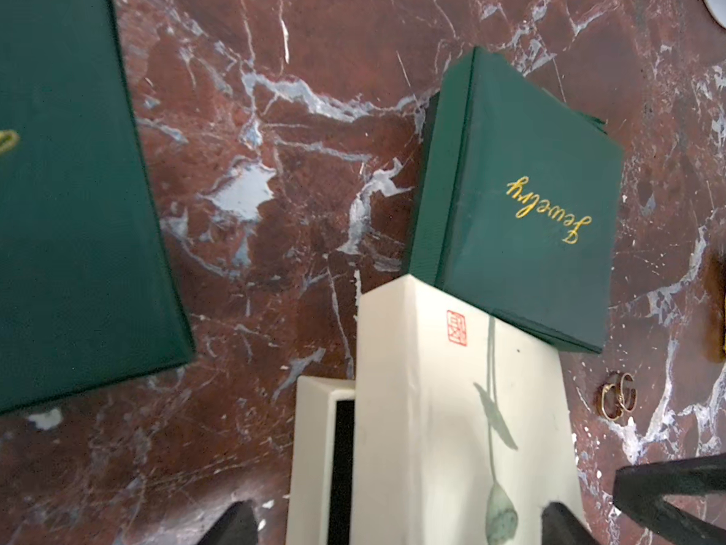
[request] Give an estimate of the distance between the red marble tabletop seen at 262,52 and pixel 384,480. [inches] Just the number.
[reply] 5.2
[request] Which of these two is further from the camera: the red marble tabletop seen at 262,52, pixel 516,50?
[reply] pixel 516,50
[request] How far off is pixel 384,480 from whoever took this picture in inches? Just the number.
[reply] 3.7
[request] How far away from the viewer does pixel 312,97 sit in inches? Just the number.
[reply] 6.0
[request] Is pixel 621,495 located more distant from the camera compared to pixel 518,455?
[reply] yep
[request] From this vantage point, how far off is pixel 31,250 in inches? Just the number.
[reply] 3.4
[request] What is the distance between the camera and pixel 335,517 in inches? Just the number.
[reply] 4.2
